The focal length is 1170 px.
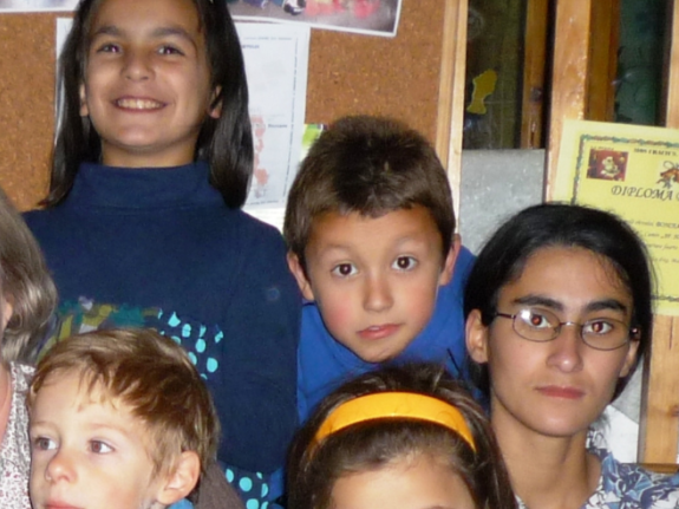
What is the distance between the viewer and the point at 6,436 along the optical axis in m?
1.55

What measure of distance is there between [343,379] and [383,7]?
2.45ft

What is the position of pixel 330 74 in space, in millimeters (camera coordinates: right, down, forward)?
(-21, -347, 2293)

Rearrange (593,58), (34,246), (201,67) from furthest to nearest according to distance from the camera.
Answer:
(593,58) → (201,67) → (34,246)

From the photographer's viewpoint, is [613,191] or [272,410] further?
[613,191]

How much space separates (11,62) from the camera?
226 cm

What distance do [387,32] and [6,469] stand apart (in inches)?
45.8

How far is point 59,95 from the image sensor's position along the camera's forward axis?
2.25m

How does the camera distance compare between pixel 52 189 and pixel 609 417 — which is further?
pixel 609 417

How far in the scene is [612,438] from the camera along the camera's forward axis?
2437 millimetres

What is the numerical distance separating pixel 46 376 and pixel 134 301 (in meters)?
0.45

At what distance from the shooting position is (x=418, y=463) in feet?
4.74

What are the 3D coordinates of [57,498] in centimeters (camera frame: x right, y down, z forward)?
(-33, 29, 134)

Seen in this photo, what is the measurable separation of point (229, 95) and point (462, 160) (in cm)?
56

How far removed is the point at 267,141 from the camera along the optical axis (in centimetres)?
231

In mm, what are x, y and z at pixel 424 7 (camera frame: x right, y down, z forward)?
(159, -472, 2290)

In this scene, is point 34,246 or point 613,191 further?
point 613,191

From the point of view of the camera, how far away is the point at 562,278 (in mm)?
1708

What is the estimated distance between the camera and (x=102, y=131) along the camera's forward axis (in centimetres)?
191

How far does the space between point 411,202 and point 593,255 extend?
1.13 ft

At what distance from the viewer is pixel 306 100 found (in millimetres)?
2299

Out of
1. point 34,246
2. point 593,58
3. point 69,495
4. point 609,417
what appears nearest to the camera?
point 69,495

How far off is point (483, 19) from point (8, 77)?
2.38 meters
